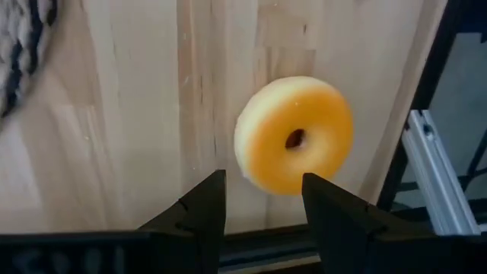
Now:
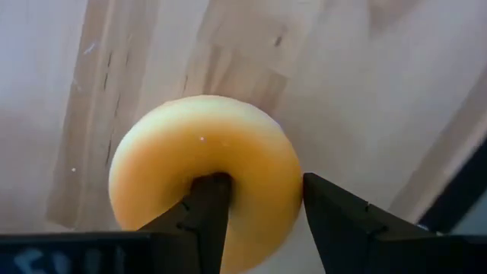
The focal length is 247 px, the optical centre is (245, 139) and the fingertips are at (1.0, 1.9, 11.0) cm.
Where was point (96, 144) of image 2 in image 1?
[204, 146]
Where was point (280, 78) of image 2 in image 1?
[311, 52]
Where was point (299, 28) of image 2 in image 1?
[314, 16]
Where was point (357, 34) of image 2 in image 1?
[347, 10]
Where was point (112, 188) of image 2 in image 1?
[248, 159]
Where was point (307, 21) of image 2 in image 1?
[318, 12]
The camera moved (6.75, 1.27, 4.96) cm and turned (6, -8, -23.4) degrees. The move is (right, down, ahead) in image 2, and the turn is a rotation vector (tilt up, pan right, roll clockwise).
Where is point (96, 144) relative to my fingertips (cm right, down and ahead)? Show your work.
Match in image 1: (204, 146)
Lens distortion: small
With the camera's turn undone = (204, 146) rotated by (-6, 8, 23.4) degrees = (233, 161)
Shift in x = 233 - 96 = 137 px
Pixels from centre = 233 - 245 = -12 px
Depth = (focal length * move right - pixels from centre * move ahead) / shift = (247 * 6.75 - (-12) * 4.96) / 137 = (1667.25 - (-59.52)) / 137 = 1726.77 / 137 = 12.6 cm
Right of the camera = (x - centre x) * depth / focal length = (96 - 245) * 12.6 / 247 = -7.6 cm
Down from the camera = (y - centre y) * depth / focal length = (144 - 139) * 12.6 / 247 = 0.3 cm
Offset = (right, down, depth) - fingertips = (-7.6, 0.3, 12.6) - (1.0, 1.9, 11.0) = (-8.6, -1.6, 1.6) cm
Between the fingers? no
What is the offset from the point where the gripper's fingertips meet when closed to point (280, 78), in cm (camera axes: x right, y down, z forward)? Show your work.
Match in image 1: (311, 52)
Lens distortion: small
With the camera's turn undone = (311, 52) rotated by (-6, 8, 23.4) degrees = (372, 116)
Shift in x = 372 - 280 = 92 px
Pixels from centre = 372 - 245 = 127 px
Depth = (focal length * move right - pixels from centre * move ahead) / shift = (247 * 6.75 - 127 * 4.96) / 92 = (1667.25 - 629.92) / 92 = 1037.33 / 92 = 11.3 cm
Right of the camera = (x - centre x) * depth / focal length = (280 - 245) * 11.3 / 247 = 1.6 cm
Down from the camera = (y - centre y) * depth / focal length = (78 - 139) * 11.3 / 247 = -2.8 cm
Offset = (right, down, depth) - fingertips = (1.6, -2.8, 11.3) - (1.0, 1.9, 11.0) = (0.6, -4.7, 0.3) cm
Between the fingers? no
